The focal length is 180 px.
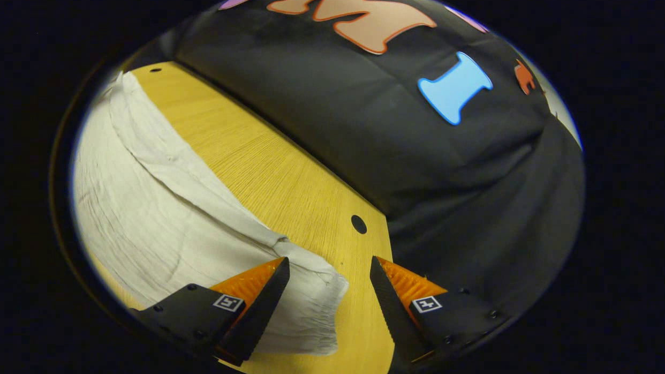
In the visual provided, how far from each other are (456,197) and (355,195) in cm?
38.9

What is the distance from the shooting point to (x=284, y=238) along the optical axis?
0.210 meters

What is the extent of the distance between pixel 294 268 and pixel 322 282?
0.147 ft

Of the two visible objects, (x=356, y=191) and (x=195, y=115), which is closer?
(x=195, y=115)

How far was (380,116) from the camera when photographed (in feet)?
1.193

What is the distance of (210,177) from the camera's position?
0.640 feet

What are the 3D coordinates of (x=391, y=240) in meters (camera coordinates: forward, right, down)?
(0.630, 0.238, 0.242)

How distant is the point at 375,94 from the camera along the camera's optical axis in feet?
1.097

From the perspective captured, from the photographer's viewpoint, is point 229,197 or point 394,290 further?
point 229,197

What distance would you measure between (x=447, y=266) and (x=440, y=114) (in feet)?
1.878

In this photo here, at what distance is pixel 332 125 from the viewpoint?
0.403 m

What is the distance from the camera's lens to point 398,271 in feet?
0.345

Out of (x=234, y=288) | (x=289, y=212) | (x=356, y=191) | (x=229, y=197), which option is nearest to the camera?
(x=234, y=288)

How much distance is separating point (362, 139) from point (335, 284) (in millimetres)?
363

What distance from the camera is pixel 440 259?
511mm

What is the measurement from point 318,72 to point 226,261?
0.437 metres

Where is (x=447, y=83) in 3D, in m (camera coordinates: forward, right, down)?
(0.285, 0.294, -0.302)

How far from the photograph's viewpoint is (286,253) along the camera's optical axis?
19.8 centimetres

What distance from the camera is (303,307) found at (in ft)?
0.505

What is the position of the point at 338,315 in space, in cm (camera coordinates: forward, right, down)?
(18.1, 1.0, 21.0)

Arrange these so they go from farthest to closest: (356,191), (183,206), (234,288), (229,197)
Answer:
(356,191), (229,197), (183,206), (234,288)

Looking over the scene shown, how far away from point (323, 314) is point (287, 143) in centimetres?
44.3

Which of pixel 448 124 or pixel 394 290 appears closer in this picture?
pixel 394 290
